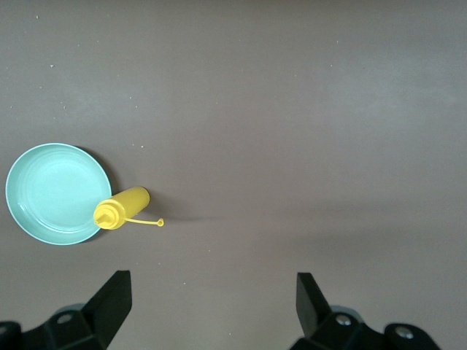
L/R offset to the yellow squeeze bottle from the tips in cm?
16.2 cm to the left
How much reach is still needed along the approach axis to get level with the yellow squeeze bottle in cm?
25.0 cm
